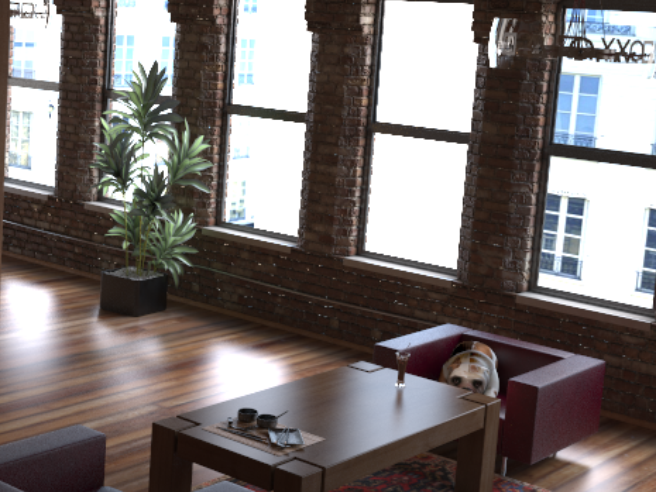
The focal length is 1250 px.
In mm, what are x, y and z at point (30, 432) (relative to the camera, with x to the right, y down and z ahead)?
(-1745, 1094, 7244)

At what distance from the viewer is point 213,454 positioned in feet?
18.8

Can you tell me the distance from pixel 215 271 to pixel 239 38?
1960mm

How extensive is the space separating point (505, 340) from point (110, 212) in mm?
4562

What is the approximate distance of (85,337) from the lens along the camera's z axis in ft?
30.8

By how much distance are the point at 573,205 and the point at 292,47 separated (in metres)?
2.68

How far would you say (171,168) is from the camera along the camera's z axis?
10.0 m

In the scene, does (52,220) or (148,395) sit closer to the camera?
(148,395)

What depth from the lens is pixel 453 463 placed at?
7354 mm

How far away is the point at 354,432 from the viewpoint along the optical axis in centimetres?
607

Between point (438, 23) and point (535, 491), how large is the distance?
12.2ft

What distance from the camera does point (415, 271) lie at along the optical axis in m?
9.39

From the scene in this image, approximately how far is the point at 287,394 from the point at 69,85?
5.71m

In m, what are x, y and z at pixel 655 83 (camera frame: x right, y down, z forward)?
(2.11, -1.06, 8.35)

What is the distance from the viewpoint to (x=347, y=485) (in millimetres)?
6840

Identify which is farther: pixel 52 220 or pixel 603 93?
pixel 52 220

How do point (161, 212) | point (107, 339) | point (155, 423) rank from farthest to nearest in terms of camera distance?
point (161, 212) → point (107, 339) → point (155, 423)

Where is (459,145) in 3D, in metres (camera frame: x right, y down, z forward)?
(0.95, -0.73, 9.22)

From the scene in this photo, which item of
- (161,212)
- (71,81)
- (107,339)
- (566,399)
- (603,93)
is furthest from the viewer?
(71,81)

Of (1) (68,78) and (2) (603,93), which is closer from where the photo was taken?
(2) (603,93)

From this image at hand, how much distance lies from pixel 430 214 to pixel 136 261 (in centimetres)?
299

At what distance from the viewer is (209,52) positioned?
1037 cm

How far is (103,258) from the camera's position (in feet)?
37.1
